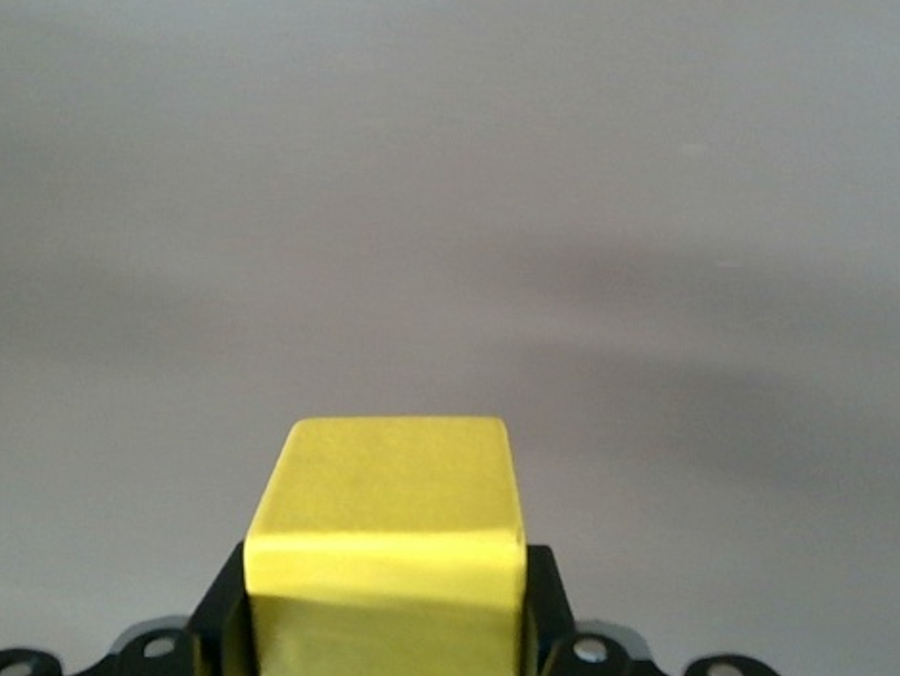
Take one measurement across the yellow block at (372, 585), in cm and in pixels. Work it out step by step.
Physical size ≈ 5.0 cm
Edge pixels: (246, 585), (524, 585)
Size in pixels = 524 − 246 = 278 px
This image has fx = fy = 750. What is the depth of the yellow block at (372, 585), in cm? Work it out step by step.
Depth = focal length × physical size ÷ size in pixels = 750 × 5.0 ÷ 278 = 13.5 cm
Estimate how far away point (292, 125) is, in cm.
41.2
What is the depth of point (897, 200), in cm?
40.1
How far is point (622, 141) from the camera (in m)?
0.402
